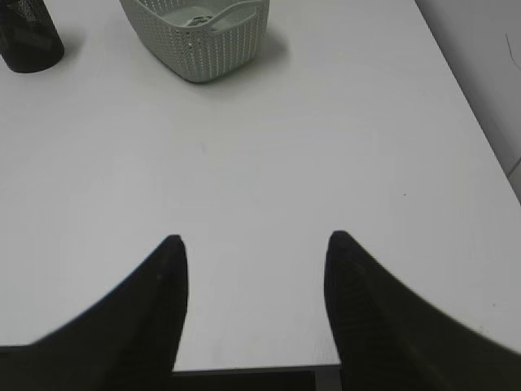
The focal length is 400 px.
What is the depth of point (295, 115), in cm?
49.1
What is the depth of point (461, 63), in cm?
55.7
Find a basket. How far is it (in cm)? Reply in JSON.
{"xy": [203, 38], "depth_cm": 46.1}
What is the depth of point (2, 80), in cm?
53.3
